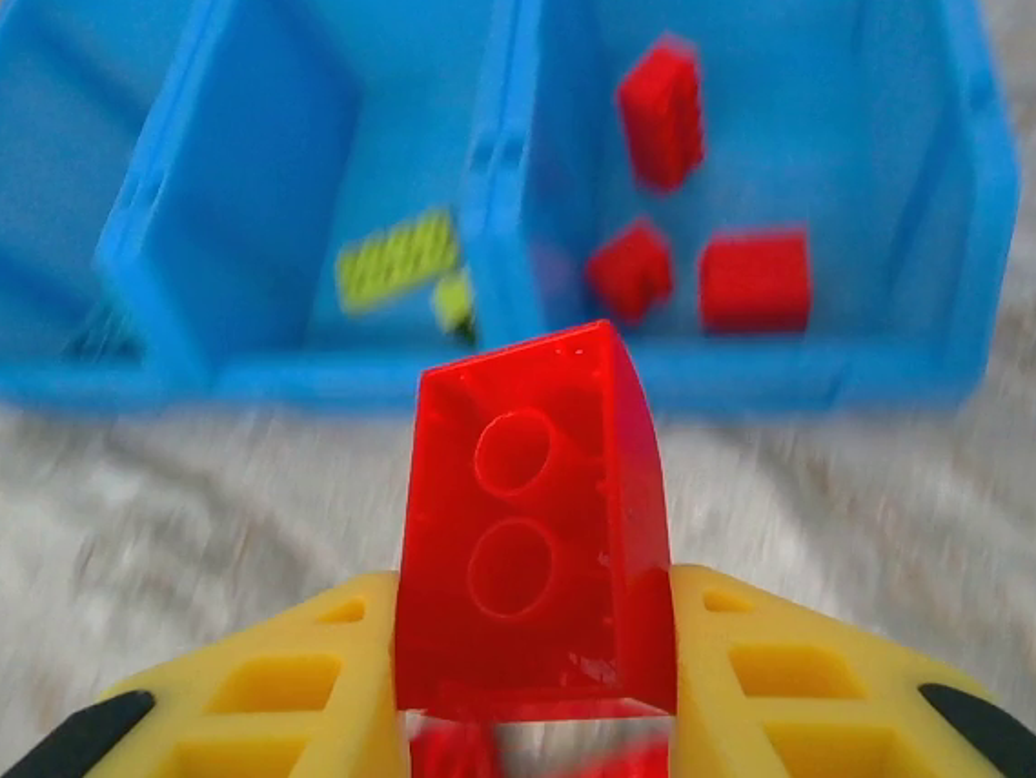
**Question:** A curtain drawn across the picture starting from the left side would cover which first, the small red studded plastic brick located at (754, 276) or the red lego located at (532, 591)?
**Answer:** the red lego

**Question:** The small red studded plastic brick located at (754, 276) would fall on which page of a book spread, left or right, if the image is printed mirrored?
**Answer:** left

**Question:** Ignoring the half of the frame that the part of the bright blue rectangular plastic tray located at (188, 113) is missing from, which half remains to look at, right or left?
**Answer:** left

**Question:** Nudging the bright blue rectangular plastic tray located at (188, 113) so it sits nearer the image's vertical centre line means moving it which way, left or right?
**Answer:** right

